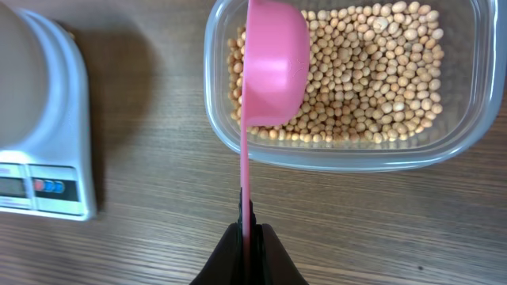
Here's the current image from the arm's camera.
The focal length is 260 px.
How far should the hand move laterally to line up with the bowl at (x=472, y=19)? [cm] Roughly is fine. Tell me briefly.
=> Best guess: 12 centimetres right.
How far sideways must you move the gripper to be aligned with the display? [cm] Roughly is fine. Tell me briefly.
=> 27 centimetres left, roughly.
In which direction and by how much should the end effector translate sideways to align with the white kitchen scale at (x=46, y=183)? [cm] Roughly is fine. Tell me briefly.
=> For the white kitchen scale: 22 centimetres left.
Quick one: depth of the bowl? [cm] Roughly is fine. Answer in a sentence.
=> It's roughly 13 centimetres from the lens.
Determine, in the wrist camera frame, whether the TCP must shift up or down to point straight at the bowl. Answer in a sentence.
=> That's a move up.
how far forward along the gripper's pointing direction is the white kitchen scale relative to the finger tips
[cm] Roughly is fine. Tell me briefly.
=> 16 centimetres in the pointing direction.
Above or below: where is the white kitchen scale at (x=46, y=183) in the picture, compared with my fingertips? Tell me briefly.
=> In the picture, the white kitchen scale at (x=46, y=183) is above the fingertips.
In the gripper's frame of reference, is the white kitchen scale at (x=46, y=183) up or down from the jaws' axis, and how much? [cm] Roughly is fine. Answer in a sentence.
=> Move 8 centimetres down.
